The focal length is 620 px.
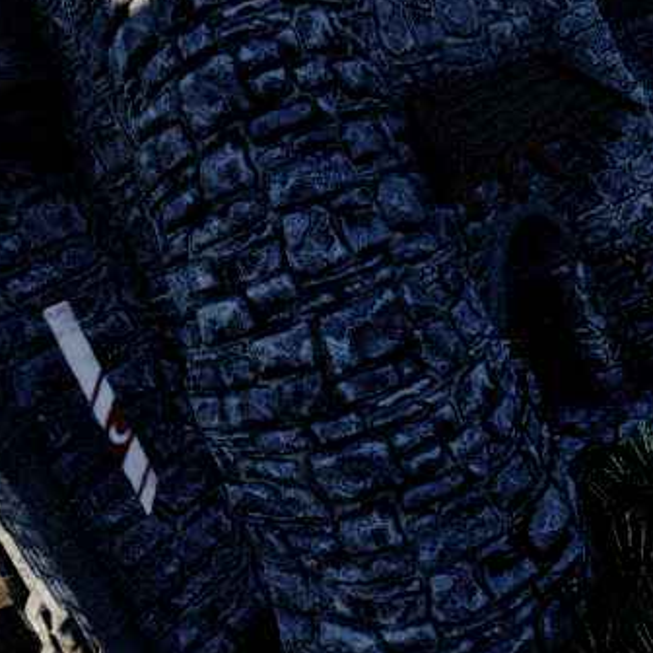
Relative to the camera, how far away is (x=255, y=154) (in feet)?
20.6

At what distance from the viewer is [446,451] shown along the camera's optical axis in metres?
6.65

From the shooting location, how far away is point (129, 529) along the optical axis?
8.47m

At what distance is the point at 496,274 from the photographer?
31.0 ft

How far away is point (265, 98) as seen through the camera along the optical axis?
6180mm

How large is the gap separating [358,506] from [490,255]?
4.65 m

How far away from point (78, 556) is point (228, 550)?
2476 millimetres

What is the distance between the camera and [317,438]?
658cm

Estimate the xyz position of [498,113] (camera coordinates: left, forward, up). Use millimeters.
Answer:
(-2472, 9024, 3050)

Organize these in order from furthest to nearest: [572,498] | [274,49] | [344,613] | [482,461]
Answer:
1. [572,498]
2. [344,613]
3. [482,461]
4. [274,49]

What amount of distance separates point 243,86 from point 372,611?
589 centimetres

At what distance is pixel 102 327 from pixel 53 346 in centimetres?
72

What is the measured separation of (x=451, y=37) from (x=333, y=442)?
259 inches

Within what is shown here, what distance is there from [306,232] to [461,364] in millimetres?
2181

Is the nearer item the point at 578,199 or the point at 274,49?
the point at 274,49

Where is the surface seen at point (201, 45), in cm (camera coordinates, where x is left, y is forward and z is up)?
(124, 613, 277)

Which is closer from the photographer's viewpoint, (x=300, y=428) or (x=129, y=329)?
(x=300, y=428)

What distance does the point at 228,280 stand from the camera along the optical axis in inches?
263

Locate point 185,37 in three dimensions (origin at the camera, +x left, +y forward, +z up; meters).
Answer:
(1.40, 6.17, 2.86)

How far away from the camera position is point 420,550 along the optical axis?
21.9 feet

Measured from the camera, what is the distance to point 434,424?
258 inches

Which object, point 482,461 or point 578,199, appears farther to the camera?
point 578,199

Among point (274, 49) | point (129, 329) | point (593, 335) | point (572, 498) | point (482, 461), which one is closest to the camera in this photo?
point (274, 49)
